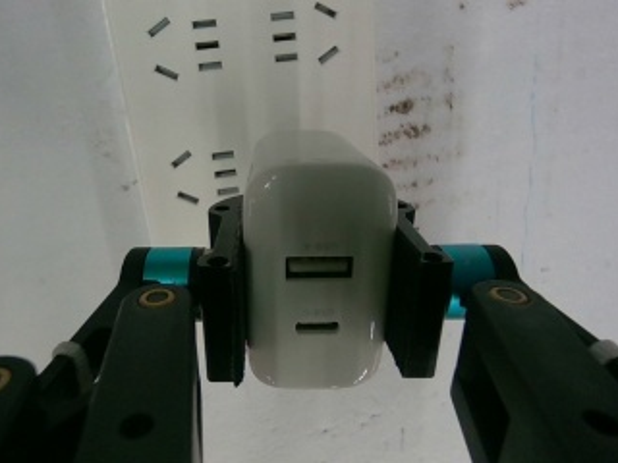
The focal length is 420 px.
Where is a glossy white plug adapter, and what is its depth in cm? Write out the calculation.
Location: (319, 197)
Edge pixels: (248, 259), (389, 259)
Apparent size = 389 - 248 = 141 px
Actual size ≈ 3.0 cm
Distance from the camera = focal length × actual size / apparent size = 420 × 3.0 / 141 = 8.9 cm
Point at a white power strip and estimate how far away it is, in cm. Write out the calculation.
Location: (242, 70)
Edge pixels: (130, 122), (375, 122)
Apparent size = 375 - 130 = 245 px
Actual size ≈ 8.5 cm
Distance from the camera = focal length × actual size / apparent size = 420 × 8.5 / 245 = 14.6 cm
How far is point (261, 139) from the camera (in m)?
0.142
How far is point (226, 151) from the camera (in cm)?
14.6
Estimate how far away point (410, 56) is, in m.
0.171
